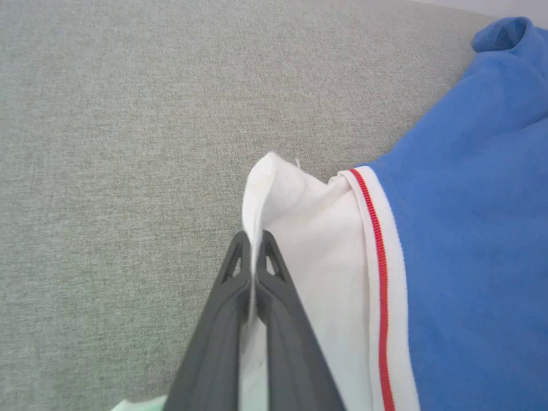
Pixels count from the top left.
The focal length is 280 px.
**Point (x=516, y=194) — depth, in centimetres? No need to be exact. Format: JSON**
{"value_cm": 17}

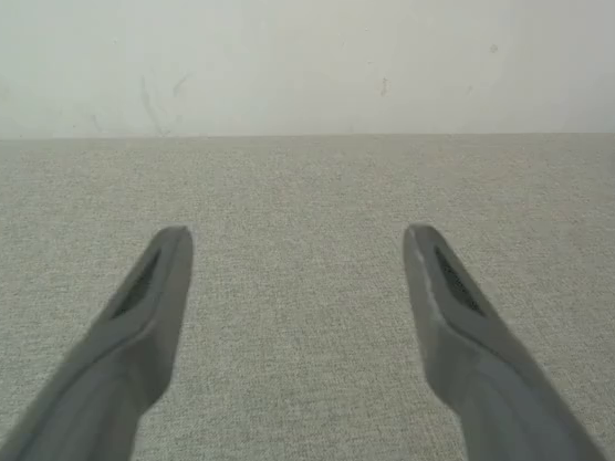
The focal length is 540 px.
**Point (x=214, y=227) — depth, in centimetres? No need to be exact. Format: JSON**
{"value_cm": 33}

